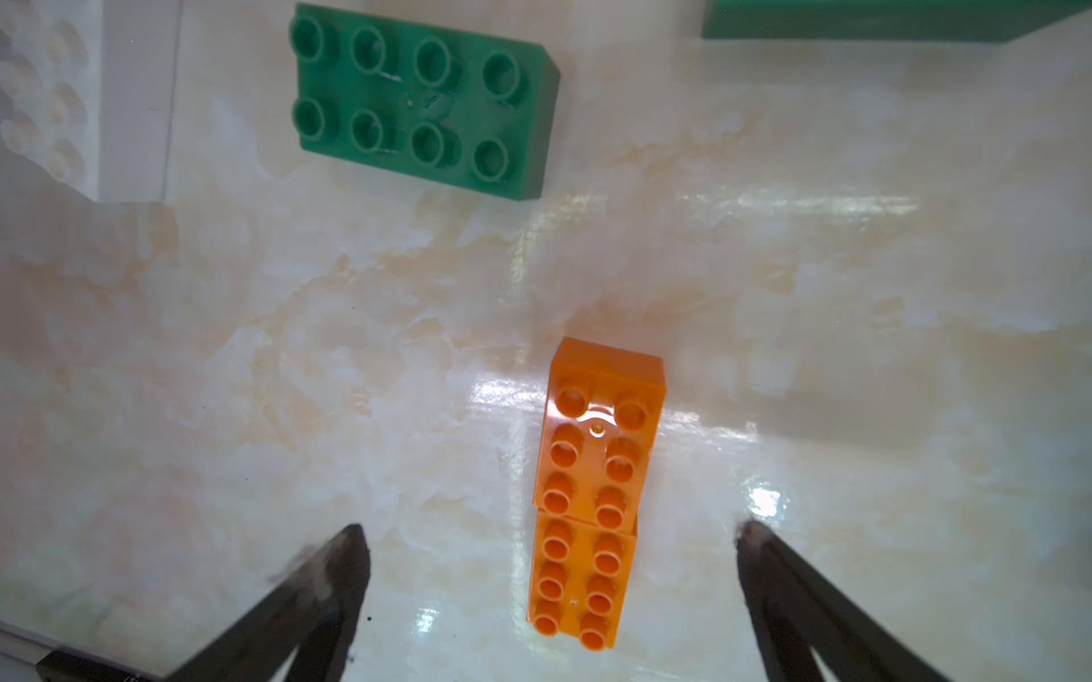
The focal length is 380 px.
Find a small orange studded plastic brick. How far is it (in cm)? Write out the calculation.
Pixel: (604, 394)
Edge pixels: (544, 424), (651, 448)
Span in pixels = √((651 − 544)² + (448 − 424)²) = 110 px
Actual span ≈ 3.1 cm
Depth = focal length × actual span ÷ span in pixels = 380 × 3.1 ÷ 110 = 10.7 cm
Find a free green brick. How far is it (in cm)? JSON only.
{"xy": [430, 103], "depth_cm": 9.3}
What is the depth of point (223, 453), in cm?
17.3
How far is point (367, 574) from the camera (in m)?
0.099
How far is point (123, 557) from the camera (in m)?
0.216
